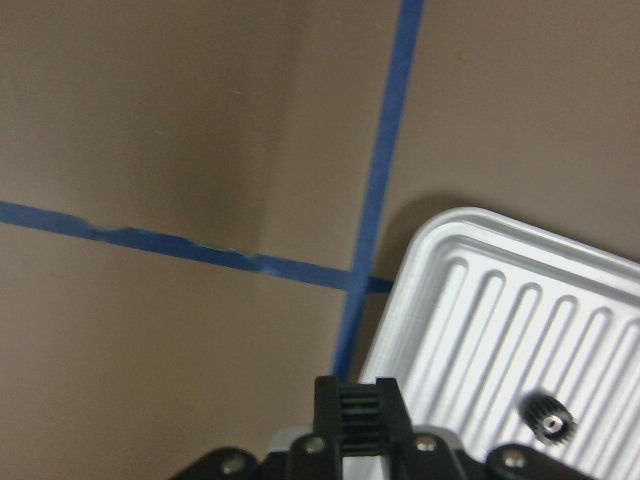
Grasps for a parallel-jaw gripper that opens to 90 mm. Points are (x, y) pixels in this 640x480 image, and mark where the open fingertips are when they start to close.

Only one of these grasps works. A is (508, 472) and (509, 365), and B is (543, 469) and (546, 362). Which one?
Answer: B

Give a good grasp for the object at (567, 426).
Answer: [[513, 441], [580, 392]]

